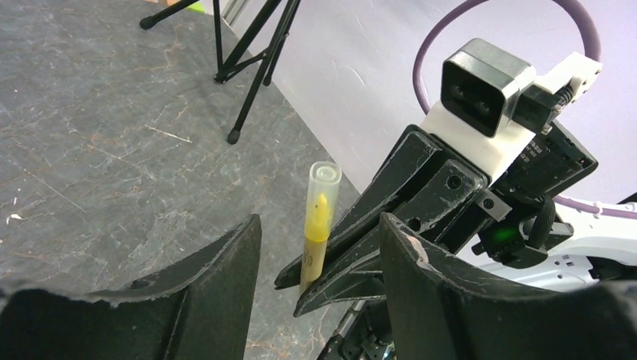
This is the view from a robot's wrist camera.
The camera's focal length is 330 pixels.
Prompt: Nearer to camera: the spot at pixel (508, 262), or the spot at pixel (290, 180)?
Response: The spot at pixel (508, 262).

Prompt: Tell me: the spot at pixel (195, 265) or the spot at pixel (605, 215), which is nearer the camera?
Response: The spot at pixel (195, 265).

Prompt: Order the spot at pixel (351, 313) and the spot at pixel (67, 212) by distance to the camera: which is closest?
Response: The spot at pixel (67, 212).

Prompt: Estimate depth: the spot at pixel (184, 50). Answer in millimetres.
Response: ~629 mm.

